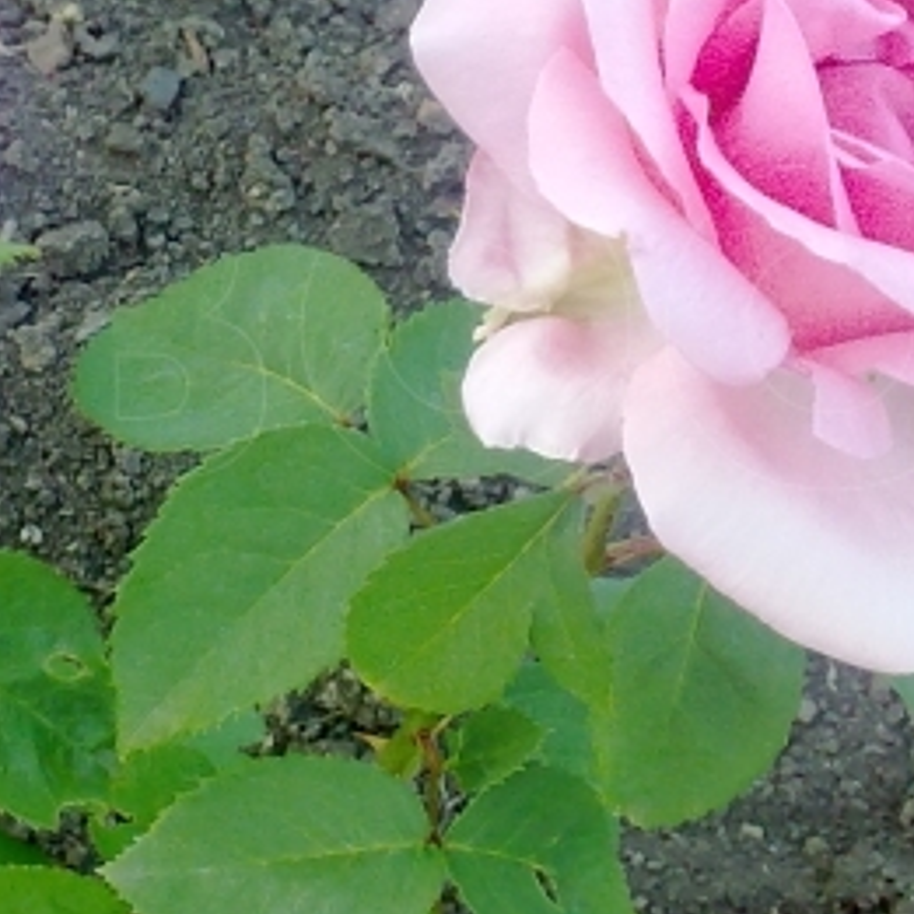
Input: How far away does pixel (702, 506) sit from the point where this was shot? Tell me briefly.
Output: Relative to the camera, pixel (702, 506) sits at a depth of 35.5 cm.
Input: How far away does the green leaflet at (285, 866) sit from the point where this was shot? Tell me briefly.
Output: Relative to the camera, the green leaflet at (285, 866) sits at a depth of 44.3 cm.
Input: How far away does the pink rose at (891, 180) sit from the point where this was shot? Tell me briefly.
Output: Relative to the camera, the pink rose at (891, 180) sits at a depth of 35.0 cm.
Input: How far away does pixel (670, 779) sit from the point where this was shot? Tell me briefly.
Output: Relative to the camera, pixel (670, 779) sits at a depth of 42.4 cm.
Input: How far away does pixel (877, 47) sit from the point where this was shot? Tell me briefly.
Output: Relative to the camera, pixel (877, 47) sits at a depth of 36.9 cm.
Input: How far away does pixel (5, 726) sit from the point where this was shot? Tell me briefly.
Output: Relative to the camera, pixel (5, 726) sits at a depth of 49.6 cm.
